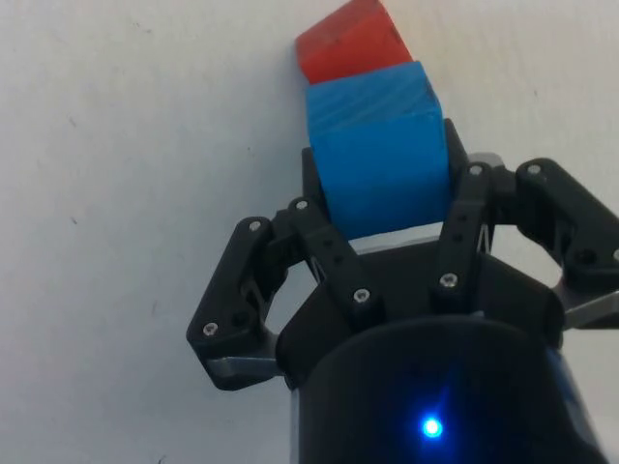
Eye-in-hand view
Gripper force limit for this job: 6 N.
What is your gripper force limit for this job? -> My gripper force limit is 6 N.
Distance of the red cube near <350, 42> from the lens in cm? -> 28.3
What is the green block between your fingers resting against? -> The block is blue, not green.
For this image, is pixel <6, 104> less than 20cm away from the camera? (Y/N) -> N
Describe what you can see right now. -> My black gripper is holding a blue block between its two fingers above a pale, lightly marked surface. A red block sits just beyond the blue one, and a blue light glows on the gripper's body.
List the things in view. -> Blue block, red block, black gripper, pale surface.
